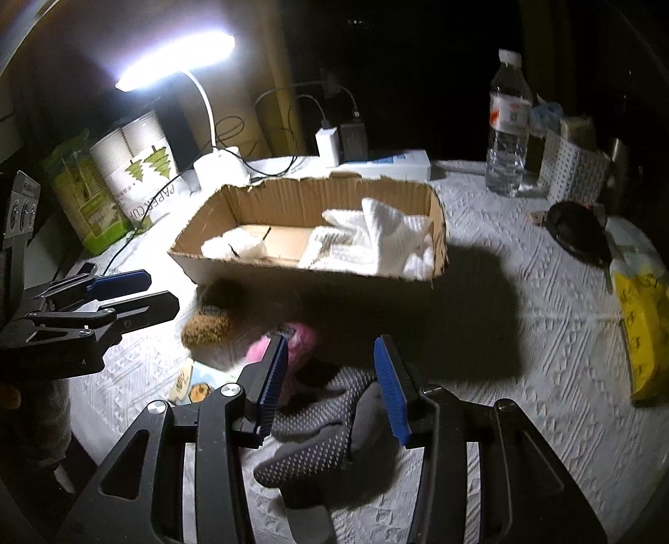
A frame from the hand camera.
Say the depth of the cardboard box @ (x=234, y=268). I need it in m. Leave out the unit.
0.210
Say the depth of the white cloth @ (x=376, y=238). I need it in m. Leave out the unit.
0.193
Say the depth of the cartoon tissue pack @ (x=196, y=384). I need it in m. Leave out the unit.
0.173
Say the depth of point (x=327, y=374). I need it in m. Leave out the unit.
0.194
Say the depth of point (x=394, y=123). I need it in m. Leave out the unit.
0.413
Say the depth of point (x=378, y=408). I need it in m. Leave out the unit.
0.154
